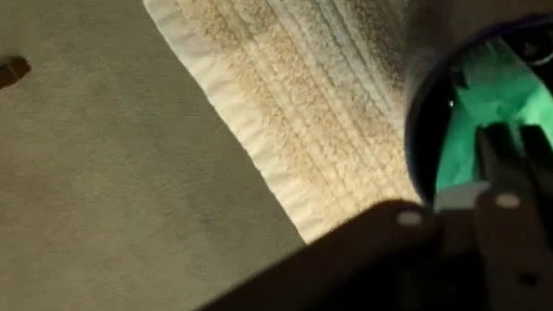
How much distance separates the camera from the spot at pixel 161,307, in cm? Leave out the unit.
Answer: 138.5
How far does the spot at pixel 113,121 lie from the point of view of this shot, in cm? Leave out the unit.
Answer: 121.5
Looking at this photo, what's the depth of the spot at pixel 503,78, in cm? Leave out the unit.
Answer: 17.5
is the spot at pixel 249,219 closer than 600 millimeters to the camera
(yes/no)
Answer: No.
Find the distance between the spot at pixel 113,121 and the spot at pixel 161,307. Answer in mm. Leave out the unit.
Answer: 386
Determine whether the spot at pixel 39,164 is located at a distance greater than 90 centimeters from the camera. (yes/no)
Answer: Yes.
